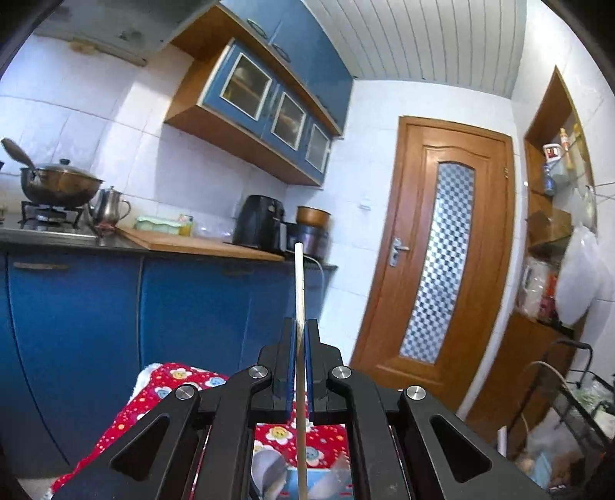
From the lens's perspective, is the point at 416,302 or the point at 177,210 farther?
the point at 416,302

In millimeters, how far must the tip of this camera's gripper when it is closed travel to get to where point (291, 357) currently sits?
40

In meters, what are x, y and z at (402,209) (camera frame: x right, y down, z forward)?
(0.634, -0.341, 1.389)

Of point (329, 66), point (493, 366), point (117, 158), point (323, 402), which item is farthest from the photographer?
point (329, 66)

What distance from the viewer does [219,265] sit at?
73.8 cm

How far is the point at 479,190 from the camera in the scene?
1.139m

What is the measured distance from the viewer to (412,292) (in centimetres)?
134.5

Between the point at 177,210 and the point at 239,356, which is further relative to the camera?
the point at 177,210

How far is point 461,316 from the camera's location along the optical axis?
1.185 meters

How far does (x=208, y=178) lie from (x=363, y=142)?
1.101 meters

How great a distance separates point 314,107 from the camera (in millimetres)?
1244

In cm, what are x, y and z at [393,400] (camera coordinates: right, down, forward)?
(3.2, 4.7, 6.8)

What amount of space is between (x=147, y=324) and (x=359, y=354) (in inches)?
51.74

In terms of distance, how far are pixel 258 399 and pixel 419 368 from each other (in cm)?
156.5

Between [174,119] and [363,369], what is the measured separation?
5.903 feet

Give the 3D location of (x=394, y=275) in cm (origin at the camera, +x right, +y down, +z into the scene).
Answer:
(57.1, 7.7, 140.3)

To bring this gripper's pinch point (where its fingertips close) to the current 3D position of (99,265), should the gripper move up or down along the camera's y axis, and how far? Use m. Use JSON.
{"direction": "up", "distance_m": 0.031}

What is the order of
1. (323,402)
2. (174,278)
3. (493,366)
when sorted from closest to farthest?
(323,402) < (174,278) < (493,366)

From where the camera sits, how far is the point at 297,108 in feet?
3.840

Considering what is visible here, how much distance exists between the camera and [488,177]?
1101 millimetres

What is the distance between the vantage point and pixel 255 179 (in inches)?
57.91

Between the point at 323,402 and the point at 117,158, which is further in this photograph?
the point at 117,158

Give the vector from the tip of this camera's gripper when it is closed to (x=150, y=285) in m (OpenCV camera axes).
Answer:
(-0.400, 0.024, 0.401)

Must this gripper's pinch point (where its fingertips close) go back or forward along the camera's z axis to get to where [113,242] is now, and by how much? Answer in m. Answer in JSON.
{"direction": "forward", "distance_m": 0.314}

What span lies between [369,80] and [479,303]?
1.871 m

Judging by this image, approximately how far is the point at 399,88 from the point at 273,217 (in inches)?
57.77

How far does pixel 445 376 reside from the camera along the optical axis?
3.913 ft
